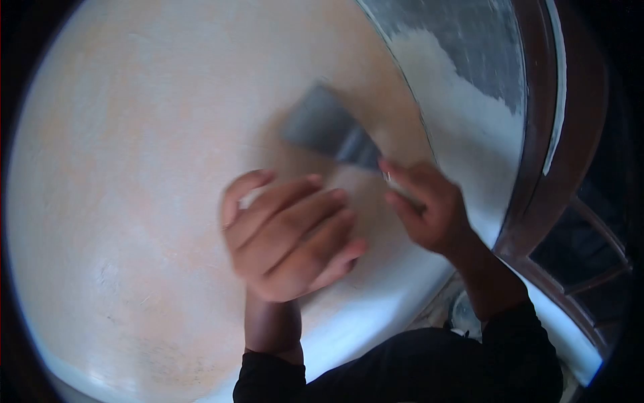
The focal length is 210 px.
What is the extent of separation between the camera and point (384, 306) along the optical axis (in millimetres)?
630

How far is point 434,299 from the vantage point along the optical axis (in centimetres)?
116.0

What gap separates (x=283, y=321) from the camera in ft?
0.86

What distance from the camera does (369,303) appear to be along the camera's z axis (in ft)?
1.78

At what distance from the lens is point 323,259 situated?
125 millimetres

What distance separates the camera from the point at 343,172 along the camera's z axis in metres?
0.28

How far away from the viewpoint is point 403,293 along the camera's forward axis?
678 mm

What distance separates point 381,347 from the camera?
0.41 m

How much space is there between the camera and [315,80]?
192mm
